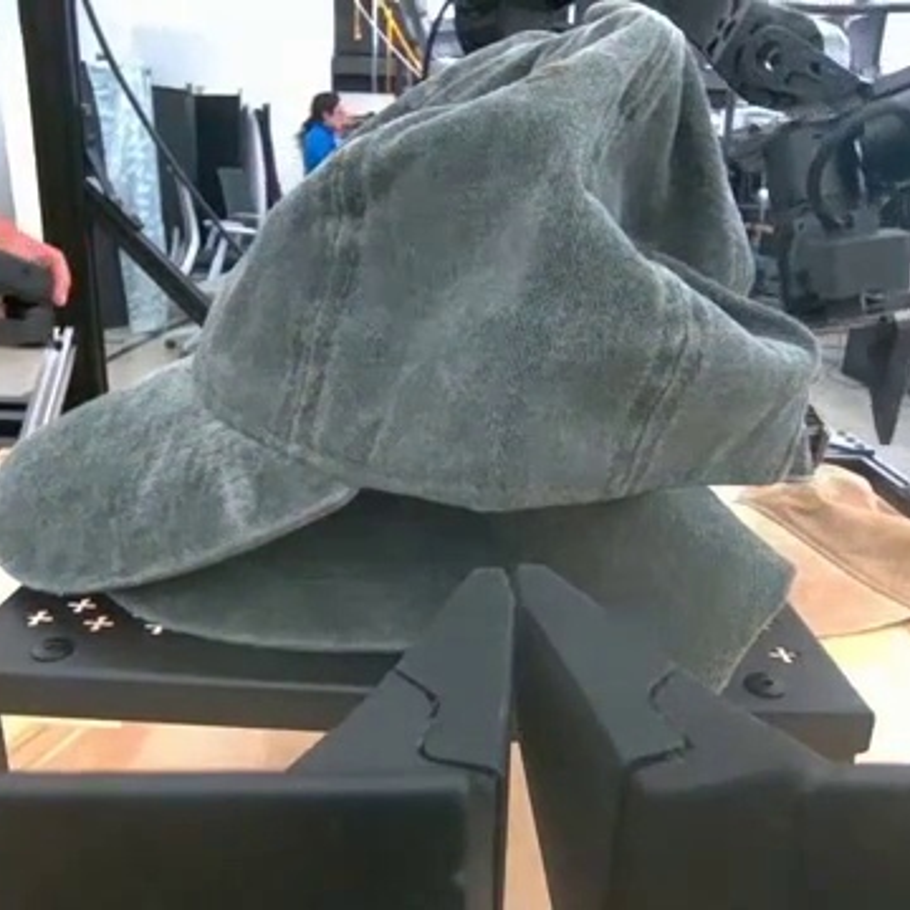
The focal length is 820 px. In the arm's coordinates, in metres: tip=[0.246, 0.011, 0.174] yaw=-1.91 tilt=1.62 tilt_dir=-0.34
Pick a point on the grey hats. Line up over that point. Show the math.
Grey hats: at (471, 329)
Where the gripper would land: below the image
Offset right in the image ≈ -0.006 m
Offset up in the image ≈ 0.053 m
Image right, in the arm's axes = (cos(yaw), sin(yaw)) = (cos(-1.91), sin(-1.91)) = (-0.333, -0.943)
Image up, in the arm's axes = (-sin(yaw), cos(yaw)) = (0.943, -0.333)
Move = offset right × image right + offset up × image up = -0.006 × (-0.333, -0.943) + 0.053 × (0.943, -0.333) = (0.052, -0.012) m
Goal = tip + move = (0.246, 0.011) + (0.052, -0.012) = (0.298, -0.001) m
Length of the move = √(0.052² + (-0.012)²) = 0.053 m
Lined up already (within 0.02 m)? 0.053 ≥ 0.02, so no
